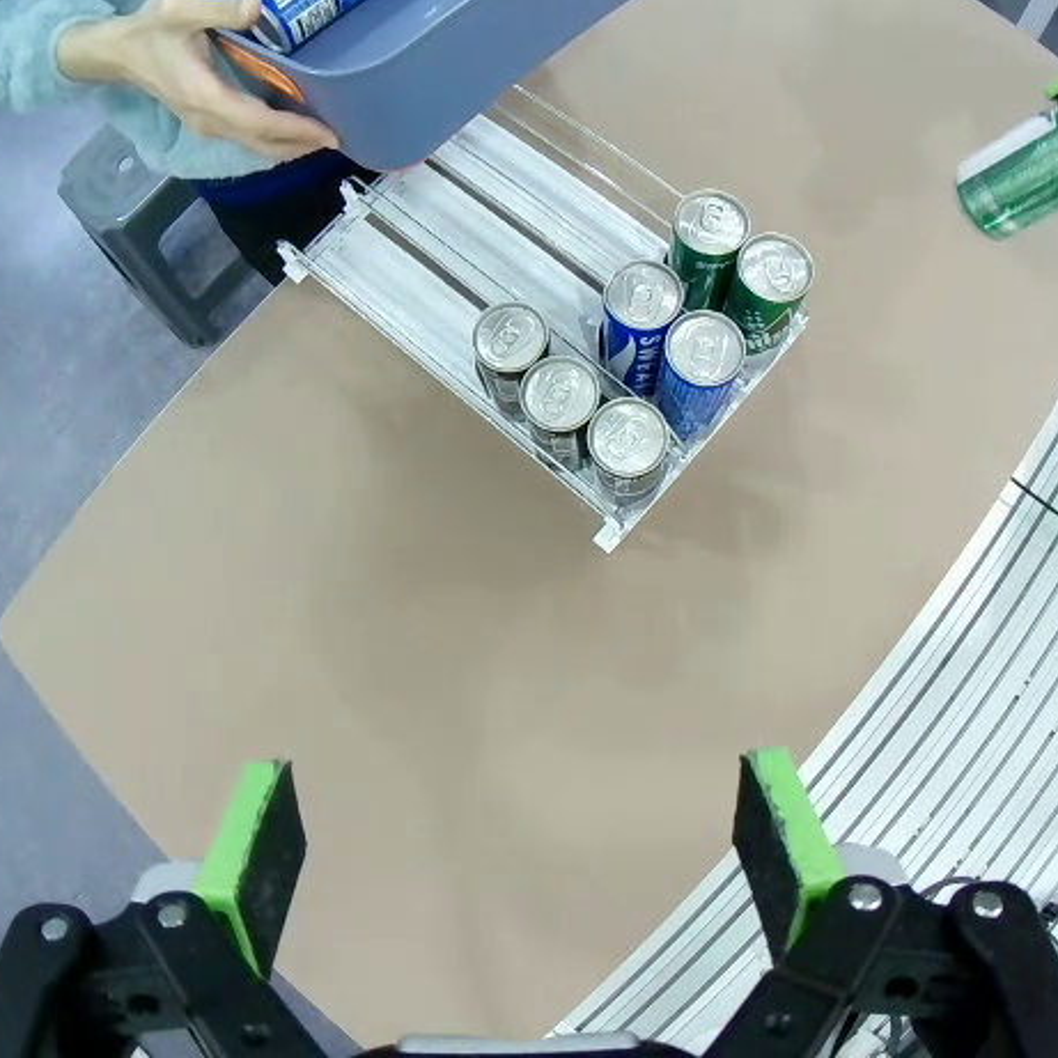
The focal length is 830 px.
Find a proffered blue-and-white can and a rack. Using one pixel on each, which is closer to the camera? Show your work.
Proffered blue-and-white can: at (646, 290), depth ≈ 51.7 cm
Rack: at (529, 209), depth ≈ 68.5 cm
Compare the depths: 51.7 < 68.5
Answer: proffered blue-and-white can
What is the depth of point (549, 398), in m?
0.528
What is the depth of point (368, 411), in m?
0.668
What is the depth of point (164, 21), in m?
0.396
